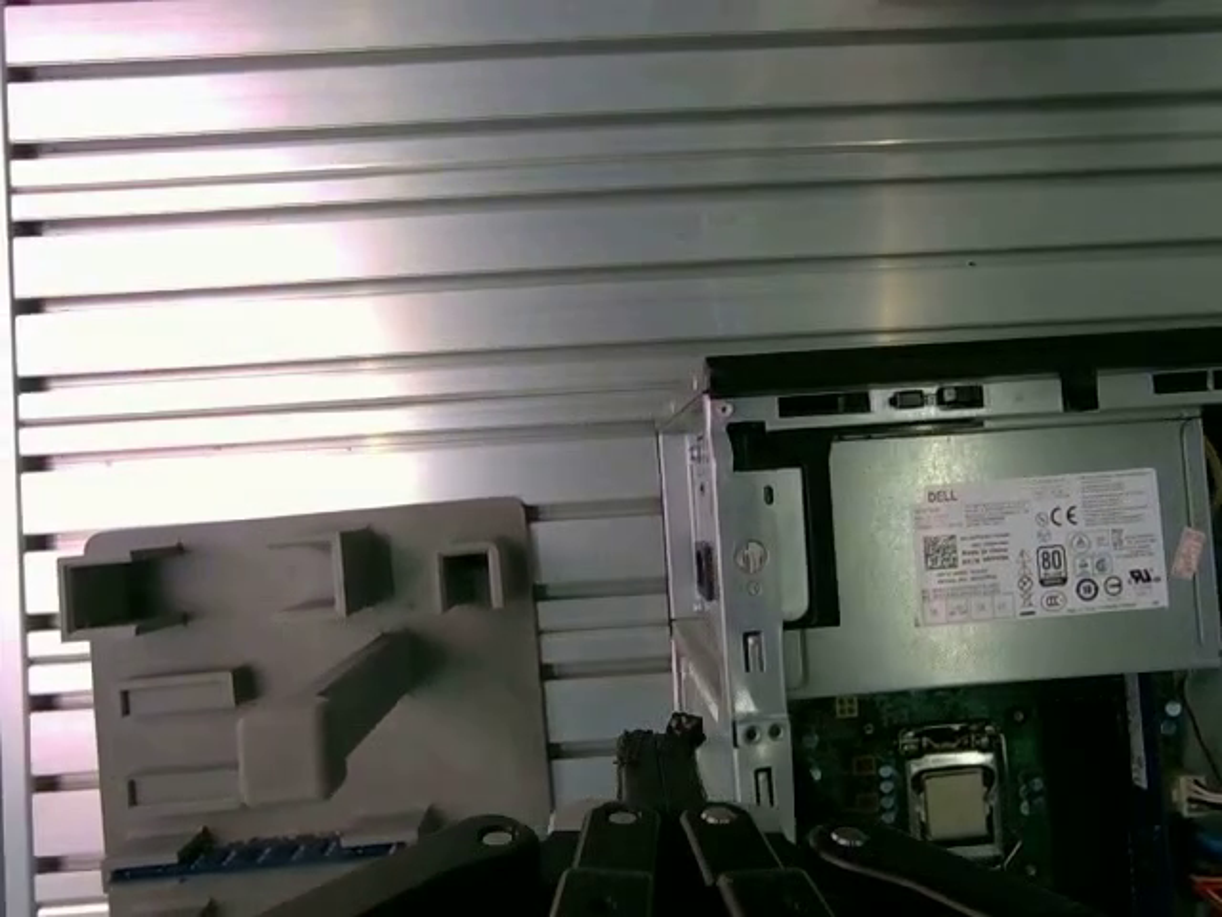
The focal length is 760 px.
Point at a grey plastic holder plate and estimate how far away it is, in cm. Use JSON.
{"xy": [222, 625], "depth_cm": 36.9}
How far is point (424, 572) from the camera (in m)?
0.371
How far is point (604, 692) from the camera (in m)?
0.379
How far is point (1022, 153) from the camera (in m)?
0.392
